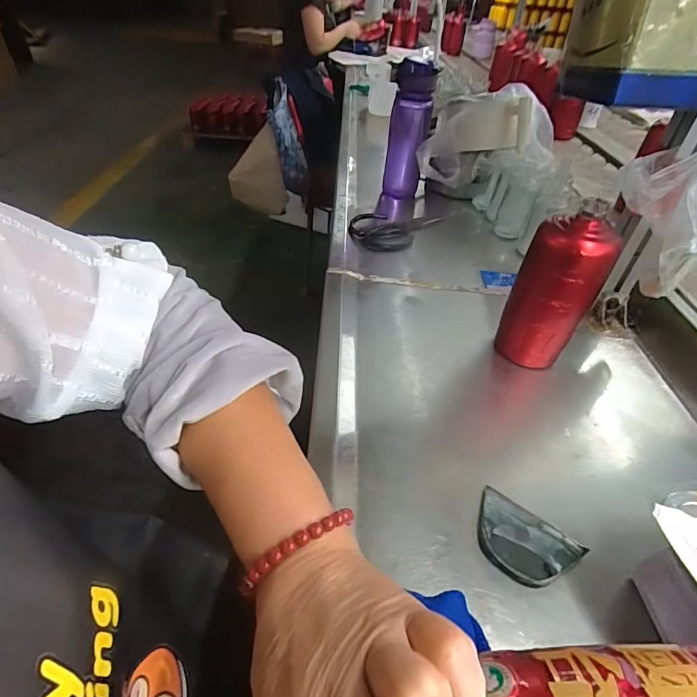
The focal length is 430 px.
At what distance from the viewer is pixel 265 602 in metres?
0.21

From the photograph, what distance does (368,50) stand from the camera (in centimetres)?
219.1

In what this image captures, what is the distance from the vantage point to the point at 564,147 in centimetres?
126.6

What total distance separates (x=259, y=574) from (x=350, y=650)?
2.71 inches

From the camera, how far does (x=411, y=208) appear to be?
2.849 feet

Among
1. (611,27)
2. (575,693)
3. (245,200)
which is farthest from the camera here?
(245,200)

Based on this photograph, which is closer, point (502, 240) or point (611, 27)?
point (611, 27)

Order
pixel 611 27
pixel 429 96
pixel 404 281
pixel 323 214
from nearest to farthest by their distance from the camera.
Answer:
pixel 611 27
pixel 404 281
pixel 429 96
pixel 323 214

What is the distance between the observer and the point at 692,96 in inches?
16.92

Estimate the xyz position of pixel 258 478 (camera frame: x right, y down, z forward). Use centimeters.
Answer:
(-4.9, 7.2, 23.9)

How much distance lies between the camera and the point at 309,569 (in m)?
0.21

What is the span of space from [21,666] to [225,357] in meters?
0.17

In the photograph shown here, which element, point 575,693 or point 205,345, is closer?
point 575,693

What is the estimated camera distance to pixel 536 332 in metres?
0.49

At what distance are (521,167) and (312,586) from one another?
778 mm

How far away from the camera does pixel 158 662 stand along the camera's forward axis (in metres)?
0.26

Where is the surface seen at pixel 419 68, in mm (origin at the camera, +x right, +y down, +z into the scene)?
(120, -473, 735)

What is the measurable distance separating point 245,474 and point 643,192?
46.9 cm

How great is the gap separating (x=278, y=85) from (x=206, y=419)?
4.234ft

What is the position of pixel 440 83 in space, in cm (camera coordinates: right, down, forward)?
(28.6, -82.7, 135.6)

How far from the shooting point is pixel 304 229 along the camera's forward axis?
2134mm

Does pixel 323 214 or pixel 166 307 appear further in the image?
pixel 323 214

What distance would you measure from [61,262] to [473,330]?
460 mm
